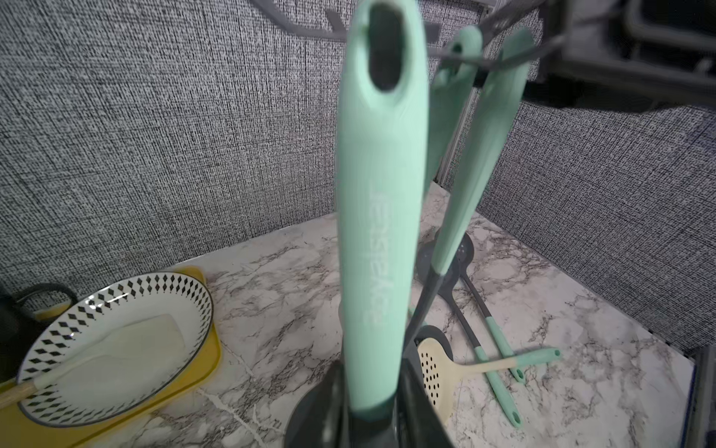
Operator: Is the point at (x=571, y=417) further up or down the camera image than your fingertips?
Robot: Down
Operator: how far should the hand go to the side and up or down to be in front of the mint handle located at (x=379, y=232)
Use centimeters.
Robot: Right 0.3 cm, up 6.4 cm
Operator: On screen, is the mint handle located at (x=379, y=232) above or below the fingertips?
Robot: Above
